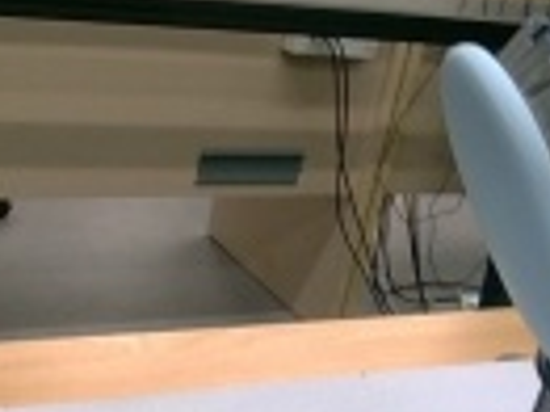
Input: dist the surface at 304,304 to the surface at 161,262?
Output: 36.4 cm
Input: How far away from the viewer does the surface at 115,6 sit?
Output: 111.0 cm
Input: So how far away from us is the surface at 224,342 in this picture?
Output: 55.1 cm
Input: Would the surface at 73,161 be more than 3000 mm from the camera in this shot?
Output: no
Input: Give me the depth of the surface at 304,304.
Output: 199.2 cm
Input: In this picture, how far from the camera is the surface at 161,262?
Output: 213.2 cm
